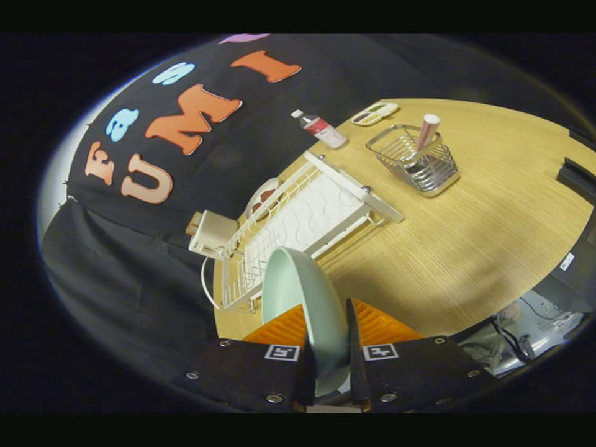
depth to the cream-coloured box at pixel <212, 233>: 67.3 cm
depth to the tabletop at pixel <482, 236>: 16.0 cm
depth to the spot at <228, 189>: 86.4 cm
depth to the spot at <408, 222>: 25.0 cm
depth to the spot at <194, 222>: 68.7 cm
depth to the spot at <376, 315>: 10.6 cm
